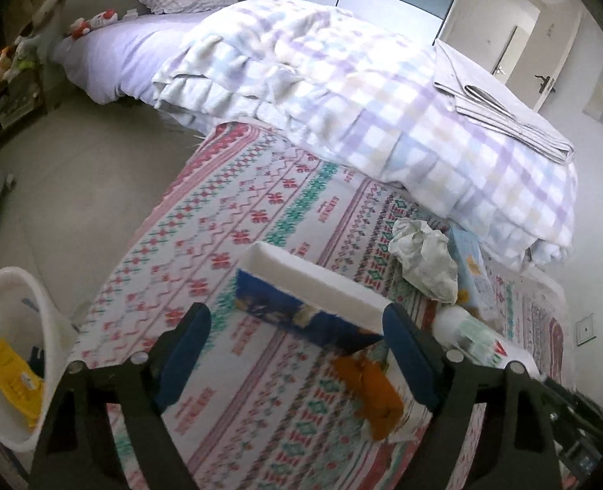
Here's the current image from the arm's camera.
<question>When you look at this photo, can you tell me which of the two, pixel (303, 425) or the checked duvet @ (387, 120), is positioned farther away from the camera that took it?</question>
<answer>The checked duvet @ (387, 120) is deeper.</answer>
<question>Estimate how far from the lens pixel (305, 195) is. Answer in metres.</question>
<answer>Its depth is about 0.248 m.</answer>
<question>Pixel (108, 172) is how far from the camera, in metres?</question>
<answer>0.564 m, roughly.</answer>
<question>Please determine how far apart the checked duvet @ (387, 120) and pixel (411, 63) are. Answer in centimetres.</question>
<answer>approx 10.1 cm</answer>
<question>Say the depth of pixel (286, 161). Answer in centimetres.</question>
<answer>26.4 cm or so.</answer>
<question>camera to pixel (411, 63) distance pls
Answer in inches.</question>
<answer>Its depth is about 8.6 in.</answer>
